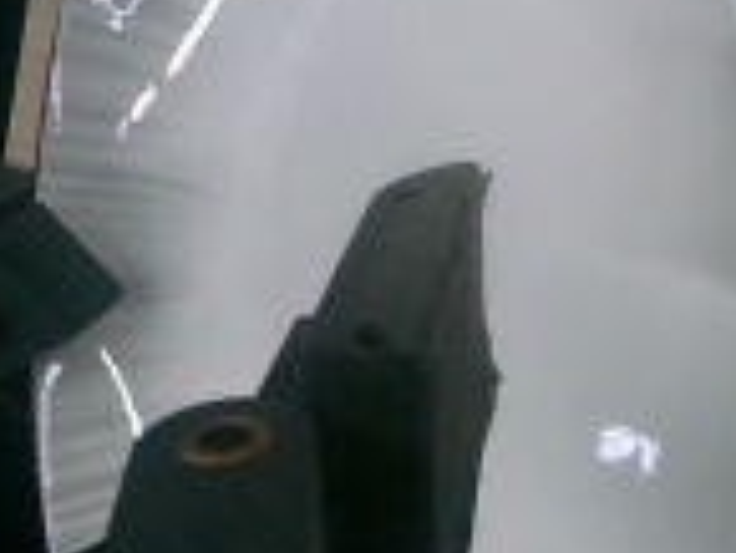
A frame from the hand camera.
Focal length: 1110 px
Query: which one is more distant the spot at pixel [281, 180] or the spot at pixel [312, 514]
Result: spot at pixel [281, 180]
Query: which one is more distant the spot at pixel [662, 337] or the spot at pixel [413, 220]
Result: spot at pixel [662, 337]
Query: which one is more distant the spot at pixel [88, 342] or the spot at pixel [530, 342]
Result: spot at pixel [88, 342]
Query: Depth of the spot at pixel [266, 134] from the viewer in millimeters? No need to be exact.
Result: 215
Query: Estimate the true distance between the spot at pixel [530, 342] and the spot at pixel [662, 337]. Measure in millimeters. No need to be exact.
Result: 29
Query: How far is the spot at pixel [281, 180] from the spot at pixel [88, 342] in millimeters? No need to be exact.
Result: 53
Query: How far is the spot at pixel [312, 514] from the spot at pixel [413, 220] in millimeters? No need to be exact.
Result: 34
